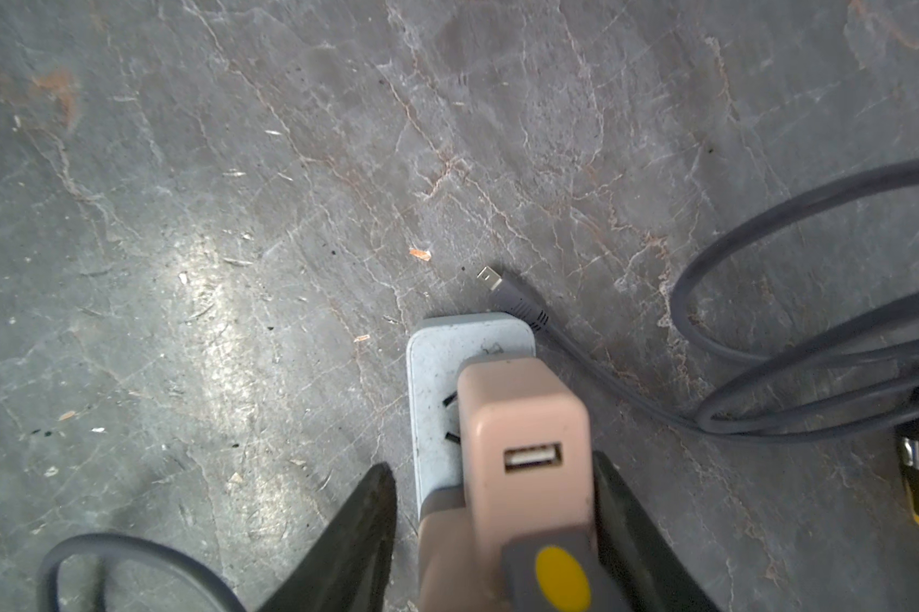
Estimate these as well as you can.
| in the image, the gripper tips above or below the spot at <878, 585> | Above |
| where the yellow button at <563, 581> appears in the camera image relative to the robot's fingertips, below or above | Below |
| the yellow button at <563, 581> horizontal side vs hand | Right |
